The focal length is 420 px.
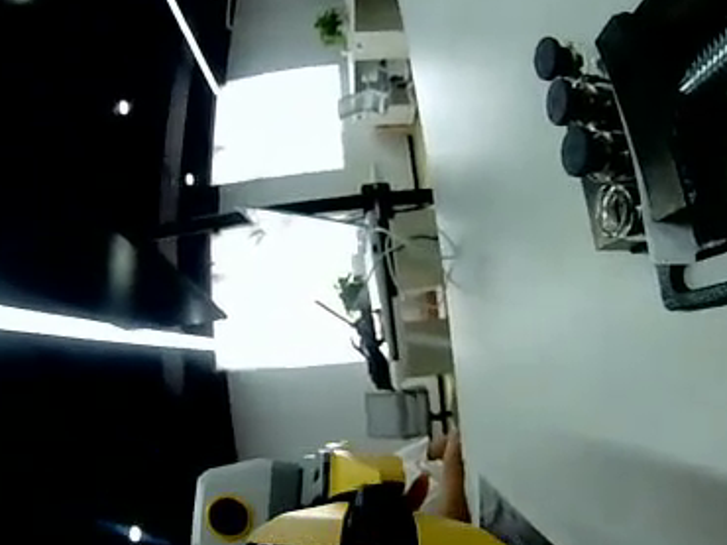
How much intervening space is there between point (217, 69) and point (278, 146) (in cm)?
121.4

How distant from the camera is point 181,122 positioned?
3586 mm

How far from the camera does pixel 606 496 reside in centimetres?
19.6

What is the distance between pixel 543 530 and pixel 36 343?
2.80 meters

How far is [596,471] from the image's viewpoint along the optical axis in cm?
21.2

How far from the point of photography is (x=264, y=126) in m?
4.20

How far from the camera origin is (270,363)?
12.724 ft

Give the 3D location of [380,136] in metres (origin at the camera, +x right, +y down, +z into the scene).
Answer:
(0.171, -1.410, 4.168)

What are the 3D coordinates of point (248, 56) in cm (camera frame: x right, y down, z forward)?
(-131.1, -251.7, 422.7)

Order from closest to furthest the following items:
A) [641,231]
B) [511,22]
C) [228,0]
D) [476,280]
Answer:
[641,231]
[511,22]
[476,280]
[228,0]

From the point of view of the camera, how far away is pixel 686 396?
0.14 metres

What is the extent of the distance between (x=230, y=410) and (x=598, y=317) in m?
4.14

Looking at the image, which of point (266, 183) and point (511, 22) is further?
point (266, 183)

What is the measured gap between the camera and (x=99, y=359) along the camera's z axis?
2547mm

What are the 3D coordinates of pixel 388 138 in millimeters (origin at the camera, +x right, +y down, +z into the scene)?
(251, -1389, 4167)

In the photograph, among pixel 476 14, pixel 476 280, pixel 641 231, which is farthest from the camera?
pixel 476 280

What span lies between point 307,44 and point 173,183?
7.332 feet

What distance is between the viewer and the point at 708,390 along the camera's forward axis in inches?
4.85

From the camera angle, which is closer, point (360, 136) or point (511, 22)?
point (511, 22)

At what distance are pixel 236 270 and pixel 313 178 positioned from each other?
120.7cm

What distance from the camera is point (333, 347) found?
152.87 inches

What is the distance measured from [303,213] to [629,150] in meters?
0.71
